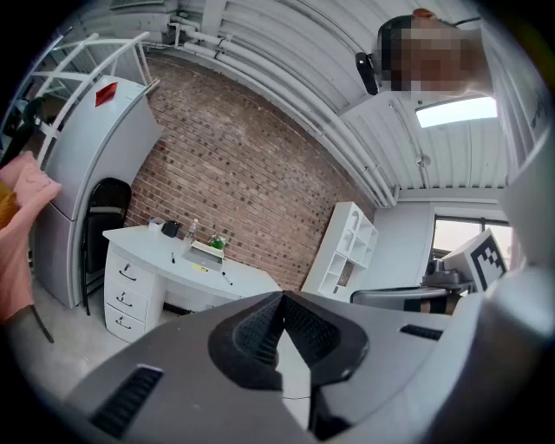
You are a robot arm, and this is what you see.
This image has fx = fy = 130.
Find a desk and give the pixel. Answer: 165,259
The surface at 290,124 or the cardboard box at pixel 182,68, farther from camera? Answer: not in this picture
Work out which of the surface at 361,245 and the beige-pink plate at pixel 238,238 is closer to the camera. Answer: no beige-pink plate in this image
